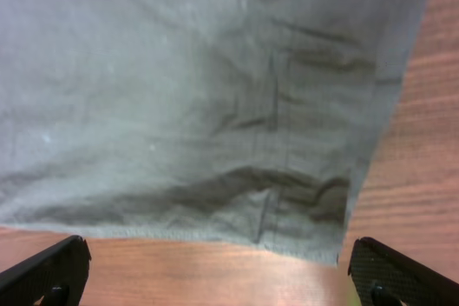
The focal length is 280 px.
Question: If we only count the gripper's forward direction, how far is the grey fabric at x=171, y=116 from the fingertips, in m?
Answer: Around 0.116 metres forward.

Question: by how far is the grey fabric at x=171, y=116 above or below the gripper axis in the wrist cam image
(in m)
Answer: You need 0.010 metres up.

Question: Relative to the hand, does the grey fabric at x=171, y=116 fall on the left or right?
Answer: Should be left.

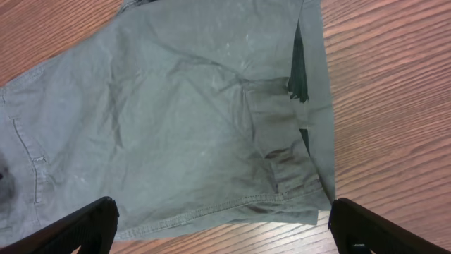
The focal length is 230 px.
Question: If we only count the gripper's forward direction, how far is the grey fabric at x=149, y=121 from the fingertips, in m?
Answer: Around 0.212 metres forward.

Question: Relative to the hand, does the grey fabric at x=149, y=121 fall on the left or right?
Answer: Should be left.

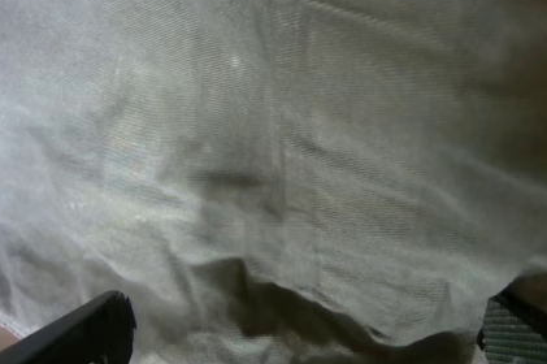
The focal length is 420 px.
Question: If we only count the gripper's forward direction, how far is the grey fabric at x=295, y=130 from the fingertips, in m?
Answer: Around 0.018 metres forward.

